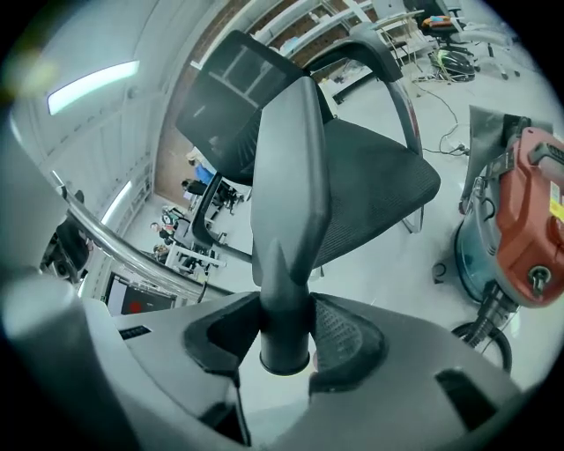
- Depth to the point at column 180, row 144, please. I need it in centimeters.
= 251
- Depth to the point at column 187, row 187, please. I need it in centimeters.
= 204
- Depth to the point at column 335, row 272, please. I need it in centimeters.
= 74
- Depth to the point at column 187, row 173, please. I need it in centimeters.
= 322
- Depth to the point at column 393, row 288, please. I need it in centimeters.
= 49
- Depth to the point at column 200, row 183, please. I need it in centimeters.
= 222
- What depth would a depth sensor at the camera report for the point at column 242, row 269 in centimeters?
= 157
